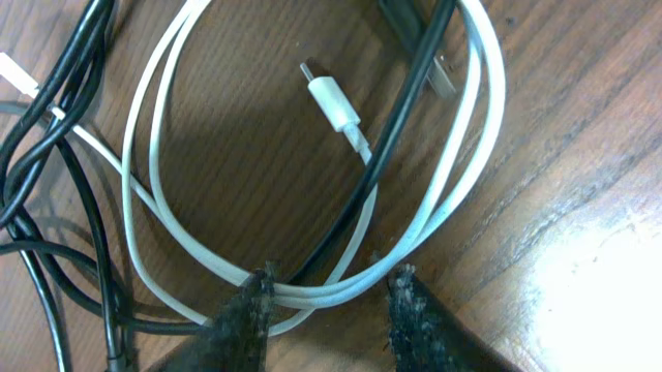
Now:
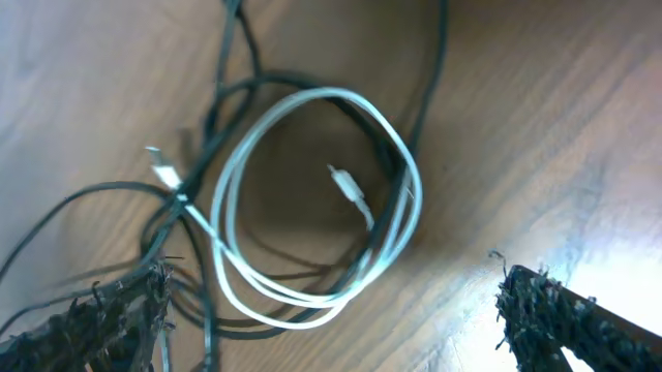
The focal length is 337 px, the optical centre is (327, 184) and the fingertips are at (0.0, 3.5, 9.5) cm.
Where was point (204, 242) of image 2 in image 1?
[105, 182]
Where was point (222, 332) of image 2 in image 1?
[135, 322]
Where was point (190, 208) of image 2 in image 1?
[80, 128]
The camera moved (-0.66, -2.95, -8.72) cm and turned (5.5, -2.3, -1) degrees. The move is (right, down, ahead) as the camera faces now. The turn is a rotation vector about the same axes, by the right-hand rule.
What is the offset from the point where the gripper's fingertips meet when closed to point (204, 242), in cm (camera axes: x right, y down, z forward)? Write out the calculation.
In image 1: (105, 182)
Lens distortion: small
Corrected for the turn = (105, 182) rotated by (-5.5, 2.3, 1) degrees = (123, 210)
Parallax in x = 123 - 204 = -81 px
Pixels from centre = 123 - 327 = -204 px
Depth = (focal length × move right - pixels from centre × move ahead) / parallax = (337 × (-0.66) - (-204) × (-8.72)) / (-81) = (-222.42 - 1778.88) / (-81) = -2001.3 / (-81) = 24.7 cm
Right of the camera = (x - centre x) × depth / focal length = (204 - 327) × 24.7 / 337 = -9.0 cm
Down from the camera = (y - centre y) × depth / focal length = (242 - 184) × 24.7 / 337 = 4.3 cm
From the fingertips = (right, down, depth) - fingertips = (-9.0, 4.3, 24.7) - (0.0, 3.5, 9.5) = (-9.0, 0.8, 15.2) cm
Between the fingers? no
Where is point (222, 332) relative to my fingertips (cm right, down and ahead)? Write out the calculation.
In image 1: (135, 322)
Lens distortion: small
Corrected for the turn = (135, 322) rotated by (-5.5, 2.3, 1) degrees = (142, 354)
Parallax in x = 142 - 222 = -80 px
Pixels from centre = 142 - 327 = -185 px
Depth = (focal length × move right - pixels from centre × move ahead) / parallax = (337 × (-0.66) - (-185) × (-8.72)) / (-80) = (-222.42 - 1613.2) / (-80) = -1835.62 / (-80) = 22.9 cm
Right of the camera = (x - centre x) × depth / focal length = (222 - 327) × 22.9 / 337 = -7.1 cm
Down from the camera = (y - centre y) × depth / focal length = (332 - 184) × 22.9 / 337 = 10.1 cm
From the fingertips = (right, down, depth) - fingertips = (-7.1, 10.1, 22.9) - (0.0, 3.5, 9.5) = (-7.1, 6.6, 13.4) cm
Between the fingers? no
